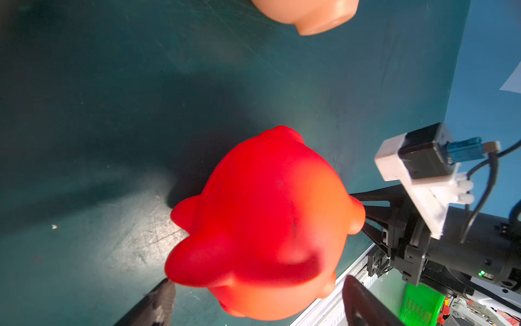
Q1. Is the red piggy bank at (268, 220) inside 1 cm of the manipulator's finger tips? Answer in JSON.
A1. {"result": false}

